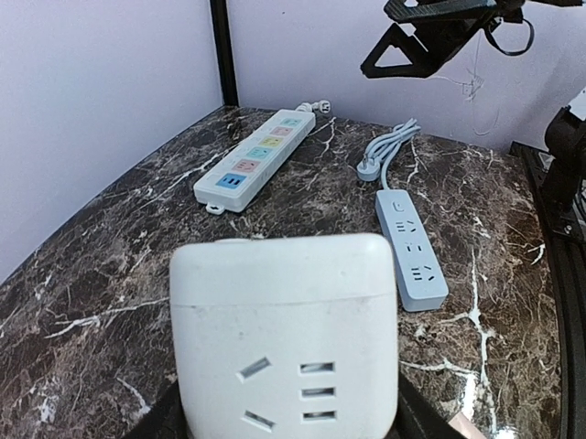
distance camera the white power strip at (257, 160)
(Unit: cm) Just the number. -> 47.0
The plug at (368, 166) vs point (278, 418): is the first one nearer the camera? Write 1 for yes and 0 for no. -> 0
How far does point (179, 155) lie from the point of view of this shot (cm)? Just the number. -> 57.0
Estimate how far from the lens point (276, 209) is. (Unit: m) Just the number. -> 0.426
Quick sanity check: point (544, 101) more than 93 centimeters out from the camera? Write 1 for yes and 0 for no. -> 0
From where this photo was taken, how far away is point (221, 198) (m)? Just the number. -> 0.414
